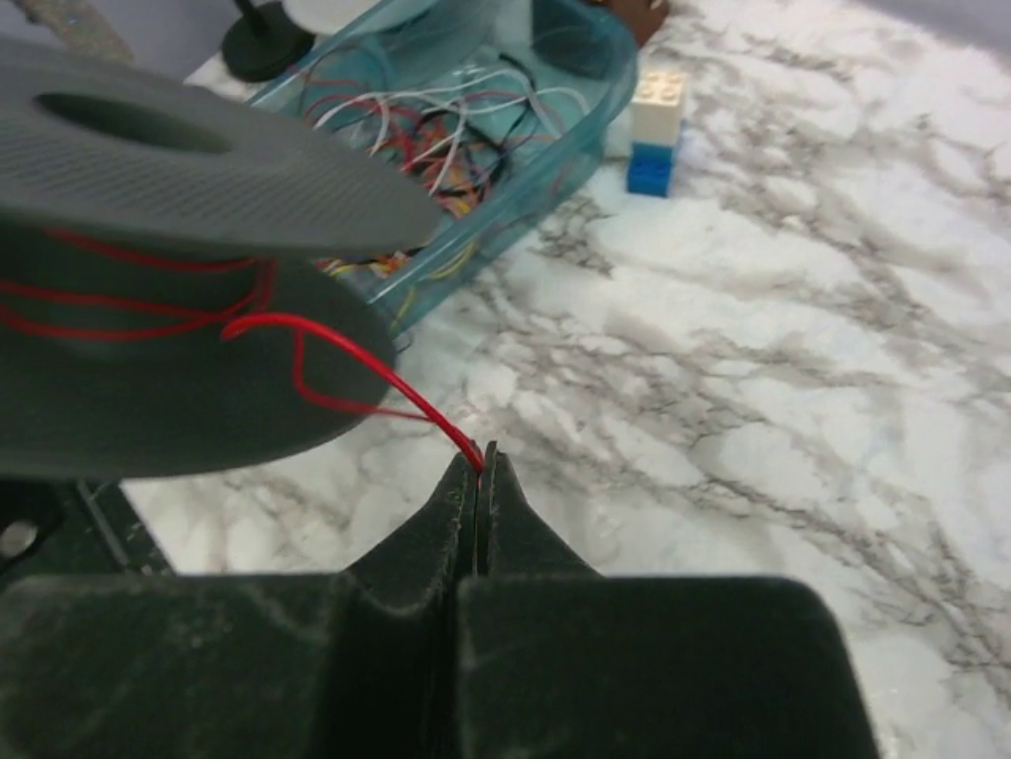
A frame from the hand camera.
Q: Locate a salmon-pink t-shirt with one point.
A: no salmon-pink t-shirt in this image
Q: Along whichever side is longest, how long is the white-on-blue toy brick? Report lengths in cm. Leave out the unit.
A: 8.8
